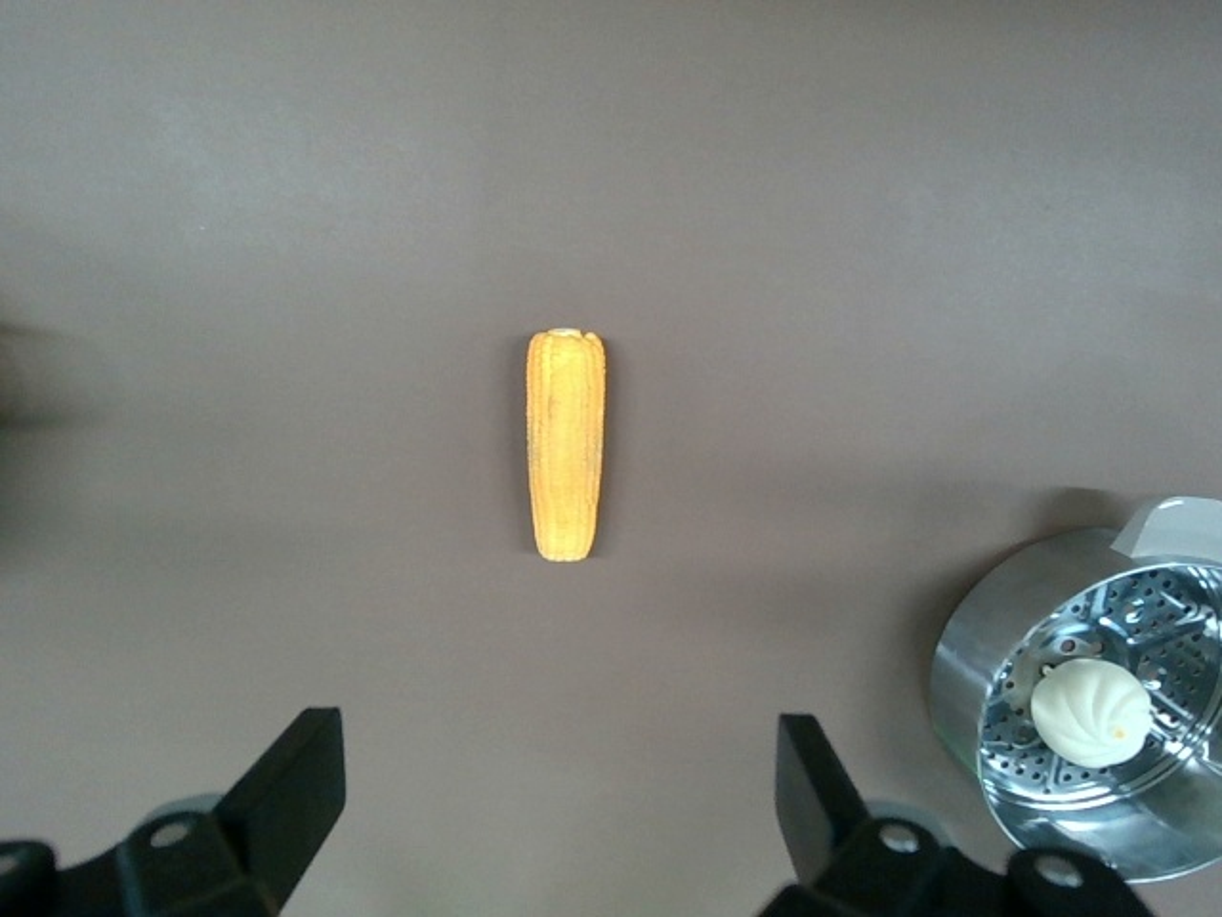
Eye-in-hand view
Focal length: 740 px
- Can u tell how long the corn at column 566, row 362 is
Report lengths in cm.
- About 15.3 centimetres, I think.
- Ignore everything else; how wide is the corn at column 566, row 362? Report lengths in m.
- Close to 0.048 metres.
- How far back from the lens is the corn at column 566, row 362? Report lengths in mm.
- 459 millimetres or so.
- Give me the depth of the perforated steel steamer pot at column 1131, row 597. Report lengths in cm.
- About 53.9 centimetres.
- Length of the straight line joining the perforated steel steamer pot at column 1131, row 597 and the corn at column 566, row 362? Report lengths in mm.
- I get 448 millimetres.
